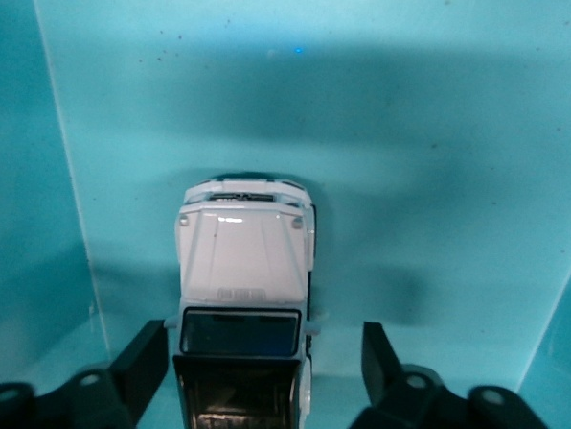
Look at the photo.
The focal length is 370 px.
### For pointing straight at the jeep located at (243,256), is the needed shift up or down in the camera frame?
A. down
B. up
B

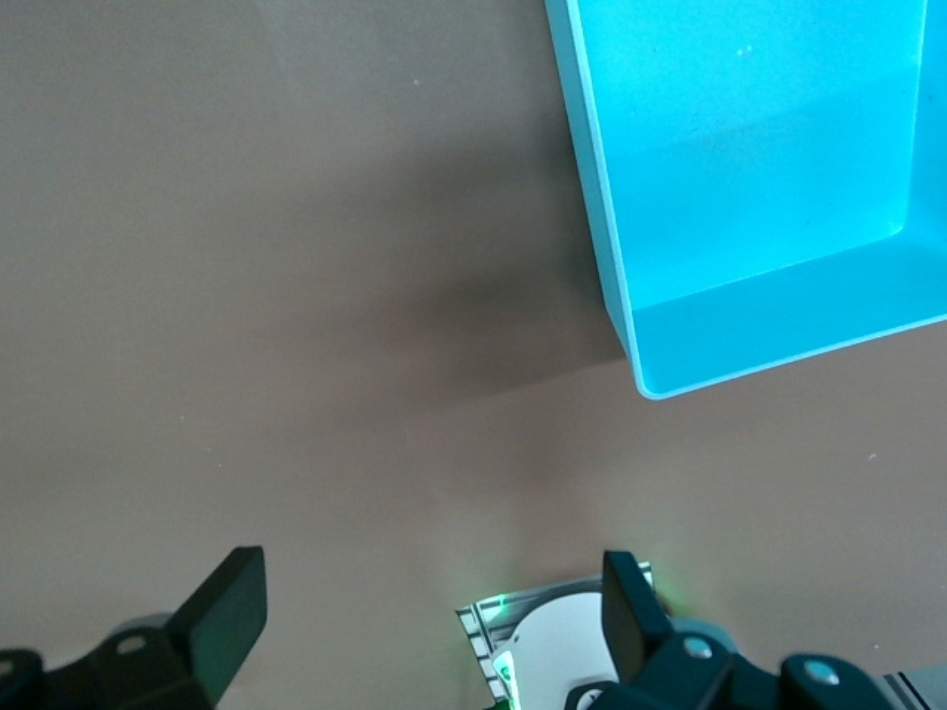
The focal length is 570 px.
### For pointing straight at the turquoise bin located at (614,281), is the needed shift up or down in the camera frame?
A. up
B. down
A

